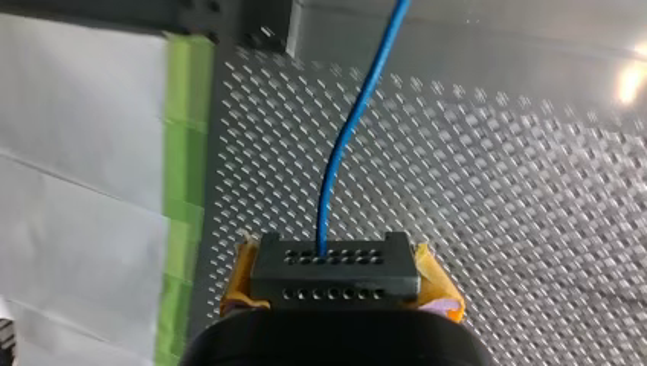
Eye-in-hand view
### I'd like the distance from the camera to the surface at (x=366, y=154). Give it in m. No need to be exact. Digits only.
0.47

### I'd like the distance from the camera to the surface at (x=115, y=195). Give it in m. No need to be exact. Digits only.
0.57

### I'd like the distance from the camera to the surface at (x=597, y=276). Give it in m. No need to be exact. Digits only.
0.46

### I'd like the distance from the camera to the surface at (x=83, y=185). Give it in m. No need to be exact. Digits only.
0.58

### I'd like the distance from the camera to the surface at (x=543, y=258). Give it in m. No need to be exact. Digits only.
0.47

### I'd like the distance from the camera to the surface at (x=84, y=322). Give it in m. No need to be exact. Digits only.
0.67

